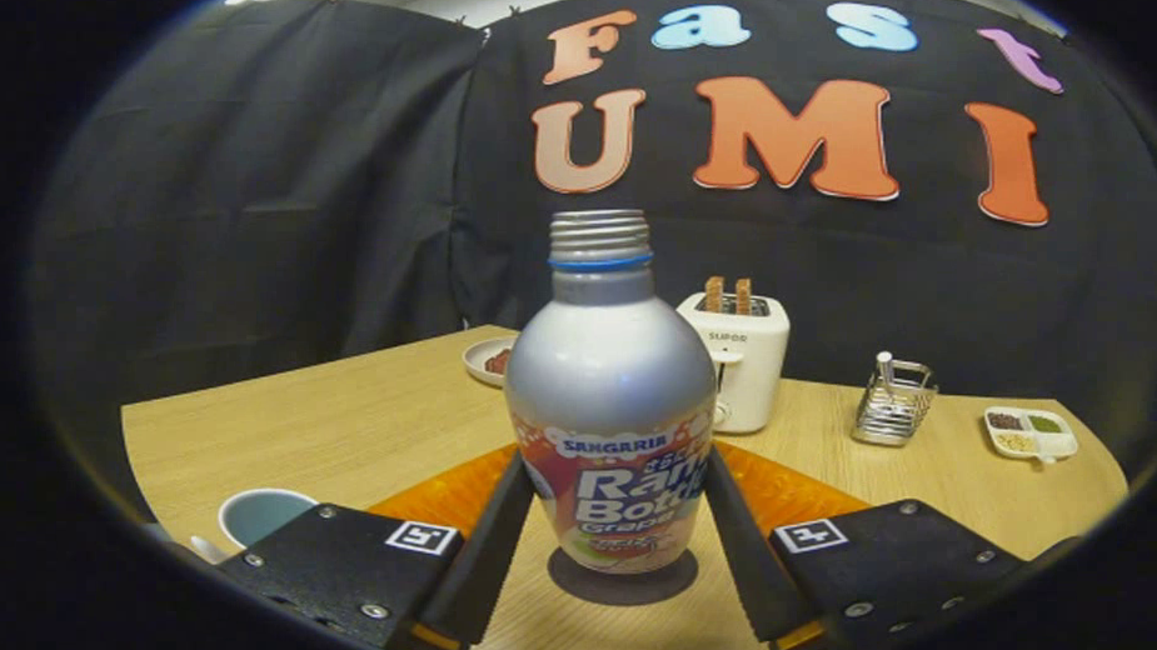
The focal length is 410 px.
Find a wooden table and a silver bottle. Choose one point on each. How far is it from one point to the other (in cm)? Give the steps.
Wooden table: at (334, 421), depth: about 41.6 cm
Silver bottle: at (608, 379), depth: about 10.0 cm
Gap across the image: about 37.7 cm
Depth gap = 41.6 - 10.0 = 31.6 cm
Total distance = sqrt(gap across the image^2 + depth gap^2) = sqrt(37.7^2 + 31.6^2) = 49.2 cm
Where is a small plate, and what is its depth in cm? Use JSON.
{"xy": [487, 350], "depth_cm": 71.7}
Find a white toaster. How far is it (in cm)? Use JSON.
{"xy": [744, 360], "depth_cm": 43.6}
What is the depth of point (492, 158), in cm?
98.8
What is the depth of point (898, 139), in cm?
52.2
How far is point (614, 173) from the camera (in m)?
0.832
